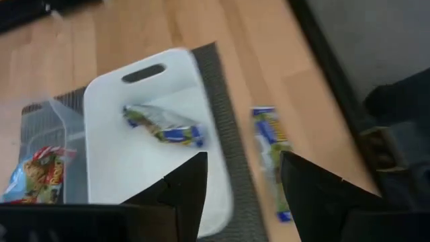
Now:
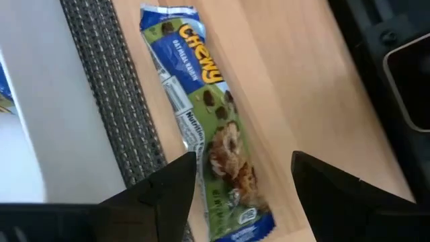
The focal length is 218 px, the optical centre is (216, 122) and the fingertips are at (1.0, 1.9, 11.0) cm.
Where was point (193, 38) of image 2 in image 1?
[273, 121]
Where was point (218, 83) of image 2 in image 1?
[283, 141]
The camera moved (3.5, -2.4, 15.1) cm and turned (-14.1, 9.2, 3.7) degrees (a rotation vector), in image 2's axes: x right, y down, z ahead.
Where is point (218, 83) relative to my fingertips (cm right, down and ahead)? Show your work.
In image 1: (283, 141)
Lens distortion: small
Corrected for the turn = (283, 141) rotated by (14.1, -9.2, -3.7) degrees = (246, 84)
Shift in x = 246 − 218 = 28 px
Pixels from centre = 246 − 216 = 30 px
Depth = (focal length × move right − pixels from centre × move ahead) ÷ shift = (218 × 3.5 − 30 × 15.1) ÷ 28 = (763 − 453) ÷ 28 = 310 ÷ 28 = 11.1 cm
Right of the camera = (x − centre x) × depth ÷ focal length = (218 − 216) × 11.1 ÷ 218 = 0.1 cm
Down from the camera = (y − centre y) × depth ÷ focal length = (83 − 122) × 11.1 ÷ 218 = -2.0 cm
Offset = (right, down, depth) − fingertips = (0.1, -2.0, 11.1) − (1.0, 1.9, 11.0) = (-0.9, -3.9, 0.1) cm
If I closed now, would that point be between the fingertips? no
